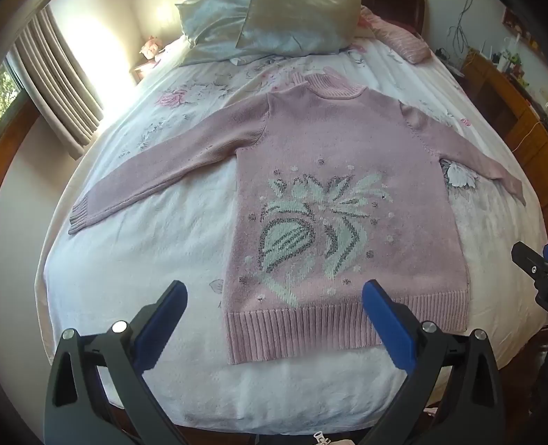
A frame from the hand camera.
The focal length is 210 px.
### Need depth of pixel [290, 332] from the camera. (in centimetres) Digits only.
27.2

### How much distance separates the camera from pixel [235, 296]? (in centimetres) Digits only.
29.6

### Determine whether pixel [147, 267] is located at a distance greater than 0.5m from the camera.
no

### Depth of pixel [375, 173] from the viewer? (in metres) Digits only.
0.365

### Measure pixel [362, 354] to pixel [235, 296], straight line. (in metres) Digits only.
0.215

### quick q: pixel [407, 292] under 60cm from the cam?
yes

